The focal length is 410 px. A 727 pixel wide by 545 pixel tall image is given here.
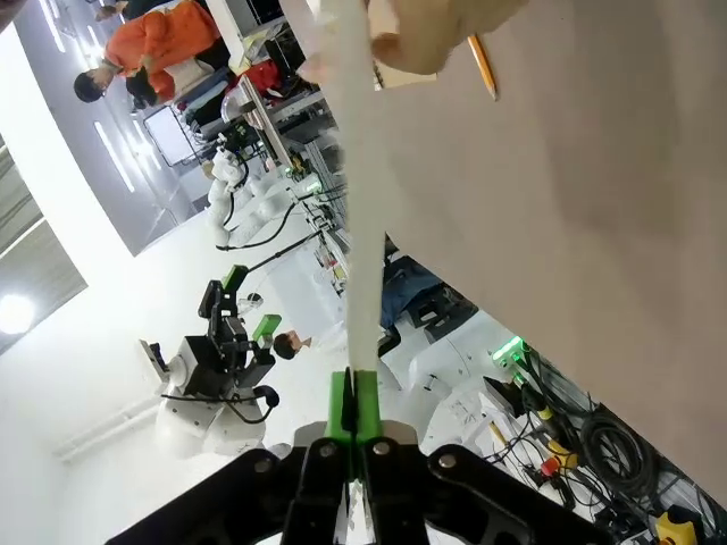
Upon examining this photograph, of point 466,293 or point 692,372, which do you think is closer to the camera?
point 692,372

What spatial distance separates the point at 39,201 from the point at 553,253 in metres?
4.167

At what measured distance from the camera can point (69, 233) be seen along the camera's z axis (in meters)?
3.134

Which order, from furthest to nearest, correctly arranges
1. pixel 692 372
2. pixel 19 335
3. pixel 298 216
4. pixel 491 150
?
pixel 19 335 > pixel 298 216 > pixel 491 150 > pixel 692 372

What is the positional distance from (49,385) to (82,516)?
55.36 inches

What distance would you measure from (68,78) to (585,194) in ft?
15.896

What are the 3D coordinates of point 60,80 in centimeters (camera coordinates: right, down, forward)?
(-308.0, -205.1, 300.9)

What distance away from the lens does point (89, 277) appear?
330.6cm

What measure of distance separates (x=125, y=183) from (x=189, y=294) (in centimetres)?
150.6

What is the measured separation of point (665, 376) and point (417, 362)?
61.4 cm

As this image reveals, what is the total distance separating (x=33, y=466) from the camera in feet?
9.798

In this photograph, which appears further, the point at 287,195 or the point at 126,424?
the point at 126,424

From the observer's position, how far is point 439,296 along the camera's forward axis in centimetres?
261.8

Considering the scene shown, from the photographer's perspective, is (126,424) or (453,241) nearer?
(453,241)

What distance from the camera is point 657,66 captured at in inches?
5.99

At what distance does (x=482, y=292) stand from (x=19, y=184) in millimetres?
4447

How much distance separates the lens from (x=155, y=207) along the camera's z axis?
14.253 feet

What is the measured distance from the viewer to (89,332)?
3405 mm

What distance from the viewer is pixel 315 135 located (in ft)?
8.198

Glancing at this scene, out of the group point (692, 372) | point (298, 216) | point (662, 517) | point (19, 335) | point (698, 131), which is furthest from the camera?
point (19, 335)

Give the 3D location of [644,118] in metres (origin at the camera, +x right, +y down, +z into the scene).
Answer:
(0.158, -0.092, 0.181)

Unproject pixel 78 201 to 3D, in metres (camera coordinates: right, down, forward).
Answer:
(-2.599, -0.732, 3.090)

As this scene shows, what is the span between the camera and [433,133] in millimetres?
445
